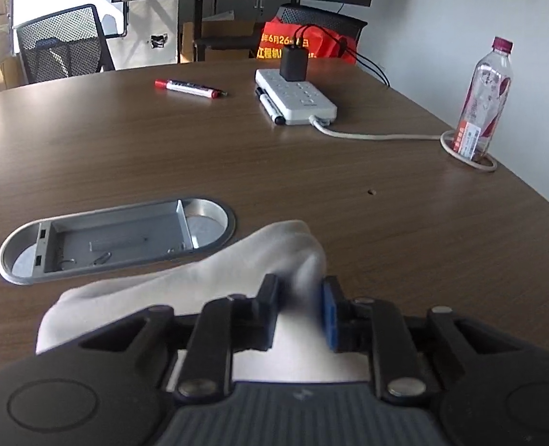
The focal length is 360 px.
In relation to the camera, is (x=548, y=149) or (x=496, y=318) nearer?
(x=496, y=318)

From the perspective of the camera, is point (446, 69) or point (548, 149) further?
point (446, 69)

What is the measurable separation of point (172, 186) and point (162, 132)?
5.65 inches

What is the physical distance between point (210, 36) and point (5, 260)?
1746mm

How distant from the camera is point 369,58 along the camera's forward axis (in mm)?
2356

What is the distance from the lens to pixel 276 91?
23.29 inches

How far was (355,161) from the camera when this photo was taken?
469 millimetres

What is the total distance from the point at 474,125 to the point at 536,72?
51.74 inches

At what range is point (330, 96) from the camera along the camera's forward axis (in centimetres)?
66.5

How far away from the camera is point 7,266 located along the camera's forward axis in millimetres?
270

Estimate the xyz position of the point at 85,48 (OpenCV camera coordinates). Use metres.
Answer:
(-0.860, -0.750, 1.288)

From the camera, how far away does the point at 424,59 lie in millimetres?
1898

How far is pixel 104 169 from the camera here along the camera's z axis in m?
0.408

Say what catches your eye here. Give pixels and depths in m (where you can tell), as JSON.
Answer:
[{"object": "mesh chair", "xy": [62, 44]}, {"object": "plastic bottle", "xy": [485, 105], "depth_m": 0.457}, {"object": "red marker", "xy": [189, 88], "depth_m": 0.617}, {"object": "metal cable tray", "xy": [115, 239]}, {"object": "white power strip", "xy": [295, 100], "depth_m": 0.565}, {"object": "white garment", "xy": [206, 283]}]

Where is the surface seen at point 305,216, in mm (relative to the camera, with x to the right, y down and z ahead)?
(32, -6, 370)

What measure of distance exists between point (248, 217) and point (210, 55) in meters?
1.566

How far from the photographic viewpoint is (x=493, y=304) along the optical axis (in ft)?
0.930
